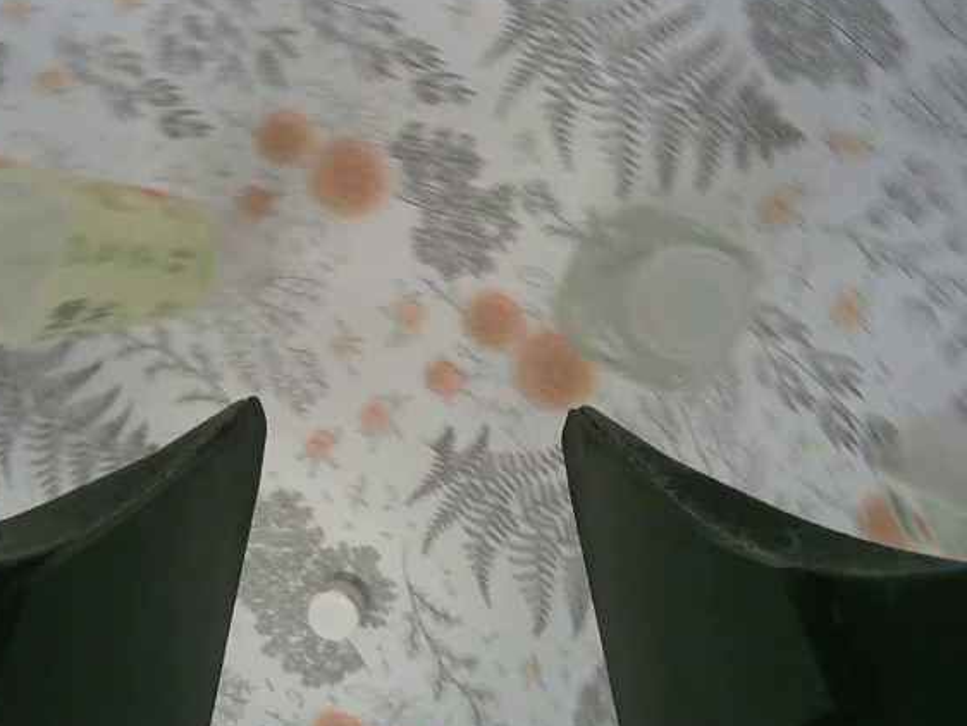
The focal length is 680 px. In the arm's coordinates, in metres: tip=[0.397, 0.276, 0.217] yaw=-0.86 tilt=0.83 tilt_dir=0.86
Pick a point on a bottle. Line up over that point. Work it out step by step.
Bottle: pixel (24, 255)
Going straight down, the gripper lands at: (478, 348)
Error right in the picture ≈ -0.119 m
Error up in the picture ≈ 0.038 m
Picture right, in the arm's axes = (cos(yaw), sin(yaw)) = (cos(-0.86), sin(-0.86)) = (0.652, -0.758)
Picture up, in the arm's axes = (-sin(yaw), cos(yaw)) = (0.758, 0.652)
Move = error right × picture right + error up × picture up = -0.119 × (0.652, -0.758) + 0.038 × (0.758, 0.652) = (-0.049, 0.115) m
New position = tip + move = (0.397, 0.276) + (-0.049, 0.115) = (0.348, 0.391) m
Distance to move = √((-0.049)² + 0.115²) = 0.125 m
Lined up already (within 0.02 m)? 0.125 ≥ 0.02, so no
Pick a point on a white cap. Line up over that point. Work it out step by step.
White cap: pixel (338, 608)
Going straight down, the gripper lands at: (478, 348)
Error right in the picture ≈ -0.072 m
Error up in the picture ≈ -0.141 m
Picture right, in the arm's axes = (cos(yaw), sin(yaw)) = (cos(-0.86), sin(-0.86)) = (0.652, -0.758)
Picture up, in the arm's axes = (-sin(yaw), cos(yaw)) = (0.758, 0.652)
Move = error right × picture right + error up × picture up = -0.072 × (0.652, -0.758) + (-0.141) × (0.758, 0.652) = (-0.154, -0.037) m
New position = tip + move = (0.397, 0.276) + (-0.154, -0.037) = (0.243, 0.239) m
Distance to move = √((-0.154)² + (-0.037)²) = 0.158 m
Lined up already (within 0.02 m)? 0.158 ≥ 0.02, so no
